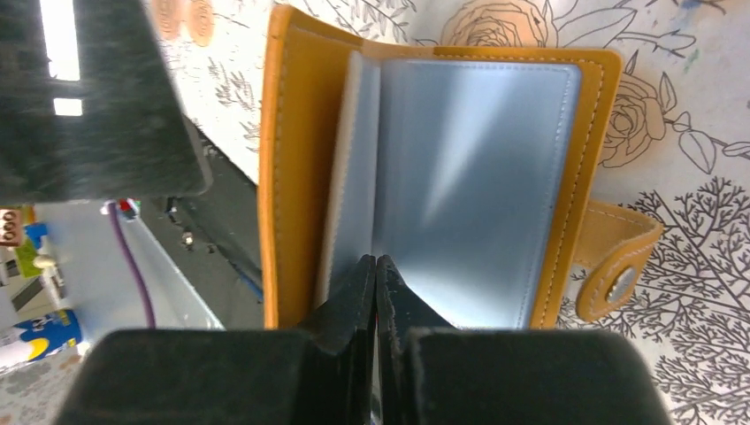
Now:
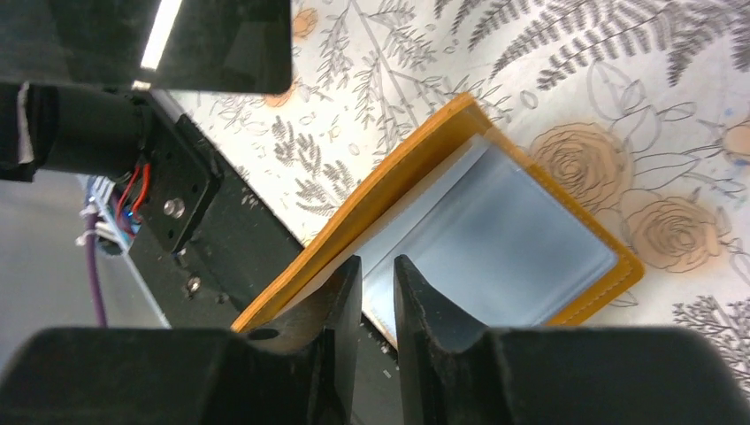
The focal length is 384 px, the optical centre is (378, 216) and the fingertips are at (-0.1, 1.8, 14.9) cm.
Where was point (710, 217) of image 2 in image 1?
[651, 89]
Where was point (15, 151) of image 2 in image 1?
out of view
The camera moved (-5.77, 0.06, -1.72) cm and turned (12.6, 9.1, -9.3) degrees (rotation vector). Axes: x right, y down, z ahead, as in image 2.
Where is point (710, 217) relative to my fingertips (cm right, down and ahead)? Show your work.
Same point in image 1: (651, 89)
Lens distortion: small
With the camera's turn undone = (651, 89) rotated by (-12.6, -9.1, 9.3) degrees = (569, 220)
Shift in x = 569 − 710 = -141 px
Pixels from centre = 569 − 378 = 191 px
Depth = (focal length × move right − pixels from centre × move ahead) / shift = (384 × (-5.77) − 191 × (-1.72)) / (-141) = (-2215.68 − (-328.52)) / (-141) = -1887.16 / (-141) = 13.4 cm
Right of the camera ≈ 11.8 cm
Down from the camera ≈ 0.0 cm
From the fingertips = (right, down, depth) − fingertips = (11.8, 0.0, 13.4) − (-0.1, 1.8, 14.9) = (11.9, -1.8, -1.5) cm
Is that point where the fingertips would close? no
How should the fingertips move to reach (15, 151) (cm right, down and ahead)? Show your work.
Same point in image 1: out of view, so can't triangulate
Estimated depth ≈ 20.8 cm
Right of the camera ≈ -20.0 cm
Down from the camera ≈ -3.6 cm
From the fingertips = (right, down, depth) − fingertips = (-20.0, -3.6, 20.8) − (-0.1, 1.8, 14.9) = (-19.9, -5.4, 5.9) cm
Is that point where the fingertips would close? no
